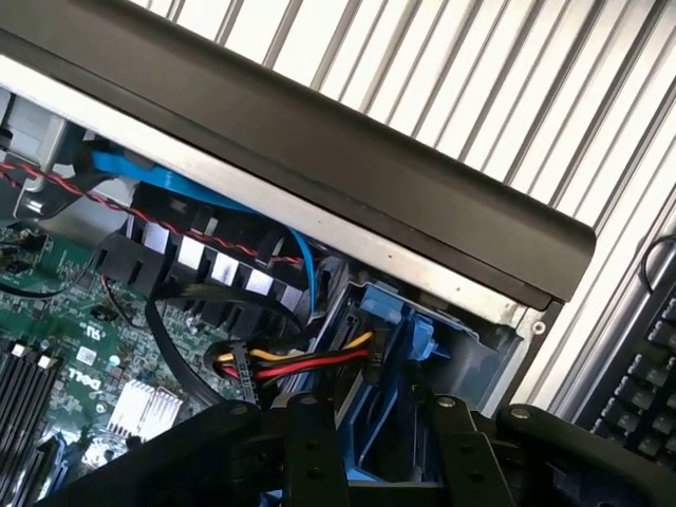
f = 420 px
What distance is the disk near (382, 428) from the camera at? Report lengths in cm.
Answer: Approximately 19.8 centimeters
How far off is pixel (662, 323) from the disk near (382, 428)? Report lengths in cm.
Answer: Approximately 23.6 centimeters
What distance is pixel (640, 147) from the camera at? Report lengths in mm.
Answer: Approximately 311 millimeters
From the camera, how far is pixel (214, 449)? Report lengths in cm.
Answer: Approximately 8.9 centimeters
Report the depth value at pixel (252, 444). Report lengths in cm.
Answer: Approximately 9.5 centimeters
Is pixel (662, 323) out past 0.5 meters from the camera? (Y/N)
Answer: N
